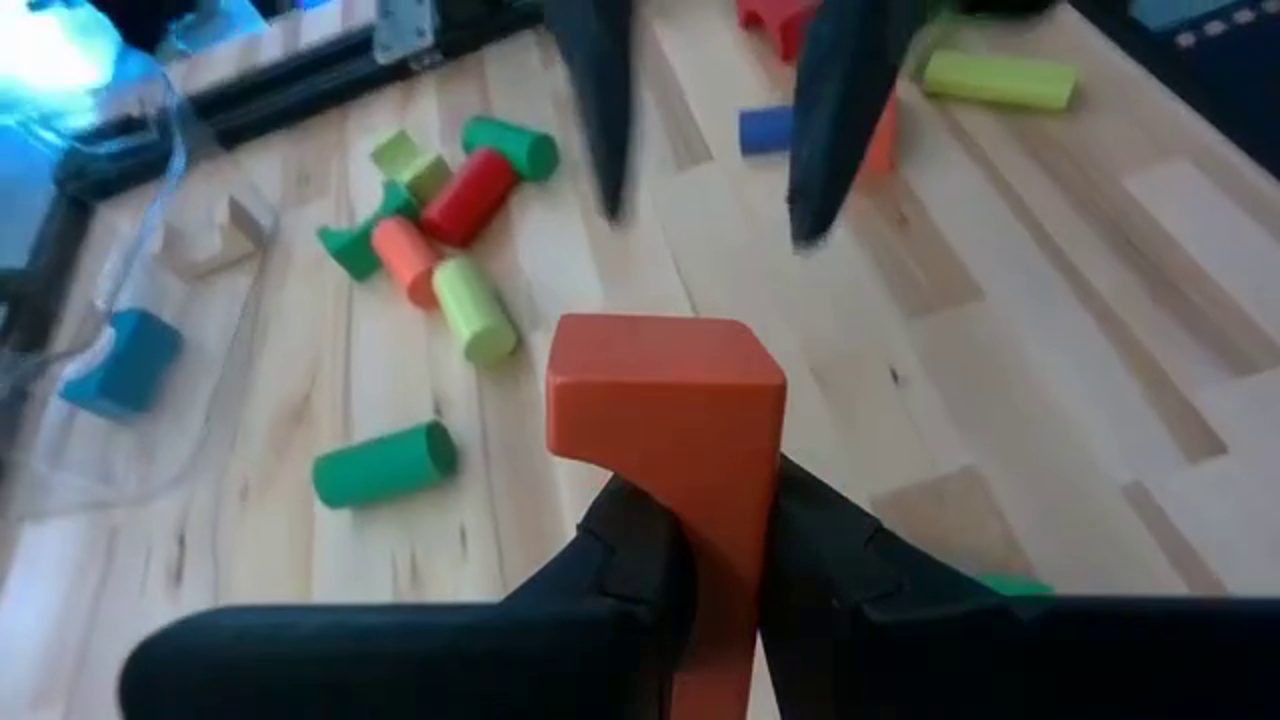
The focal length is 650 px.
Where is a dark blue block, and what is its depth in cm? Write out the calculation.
Location: (113, 391)
Edge pixels: (95, 413), (159, 321)
Size in the image = sqrt((159 - 95)**2 + (413 - 321)**2) = 112 px
Actual size ~ 6.6 cm
Depth = focal length * actual size / size in the image = 650 * 6.6 / 112 = 38.3 cm
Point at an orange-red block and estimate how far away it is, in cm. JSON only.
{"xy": [665, 383], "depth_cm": 7.6}
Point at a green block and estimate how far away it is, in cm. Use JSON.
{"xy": [989, 79], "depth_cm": 35.2}
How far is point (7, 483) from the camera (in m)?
0.401
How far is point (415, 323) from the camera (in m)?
0.385
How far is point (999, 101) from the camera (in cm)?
35.4
